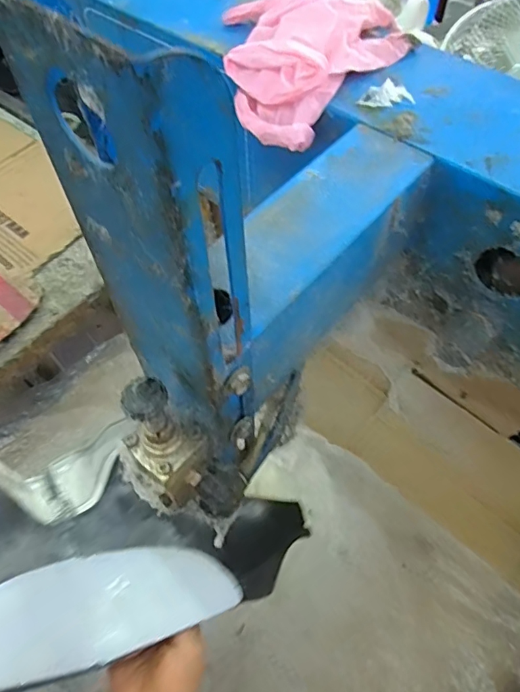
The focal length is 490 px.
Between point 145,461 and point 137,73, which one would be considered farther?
point 145,461

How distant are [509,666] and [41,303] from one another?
2.283ft

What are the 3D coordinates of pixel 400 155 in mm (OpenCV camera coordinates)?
(83, -113, 285)

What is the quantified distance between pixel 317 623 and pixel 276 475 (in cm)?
17.0

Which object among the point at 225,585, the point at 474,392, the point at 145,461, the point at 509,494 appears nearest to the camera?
the point at 145,461

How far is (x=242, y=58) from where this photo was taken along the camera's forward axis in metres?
0.325

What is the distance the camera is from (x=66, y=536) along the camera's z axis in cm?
41.1

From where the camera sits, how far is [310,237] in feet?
0.828

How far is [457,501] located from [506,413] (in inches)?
7.64

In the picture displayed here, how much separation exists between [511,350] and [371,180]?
169 millimetres

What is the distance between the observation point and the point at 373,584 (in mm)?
562

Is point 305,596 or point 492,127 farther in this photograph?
point 305,596

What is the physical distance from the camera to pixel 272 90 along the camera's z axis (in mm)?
312

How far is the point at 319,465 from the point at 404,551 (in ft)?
0.461

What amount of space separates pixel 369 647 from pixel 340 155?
508 millimetres

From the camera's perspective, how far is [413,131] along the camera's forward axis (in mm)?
294

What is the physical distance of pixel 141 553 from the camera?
0.410 metres

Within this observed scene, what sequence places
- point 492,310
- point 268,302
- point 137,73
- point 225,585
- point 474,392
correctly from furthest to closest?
point 474,392 > point 225,585 > point 492,310 > point 268,302 > point 137,73

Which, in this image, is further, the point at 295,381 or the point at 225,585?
the point at 225,585

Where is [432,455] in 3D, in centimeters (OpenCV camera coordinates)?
(22.4, 14.1, 63.2)

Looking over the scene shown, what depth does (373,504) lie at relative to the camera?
605mm

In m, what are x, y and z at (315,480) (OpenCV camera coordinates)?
(0.072, 0.171, 0.630)

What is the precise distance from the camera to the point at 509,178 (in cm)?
27.3
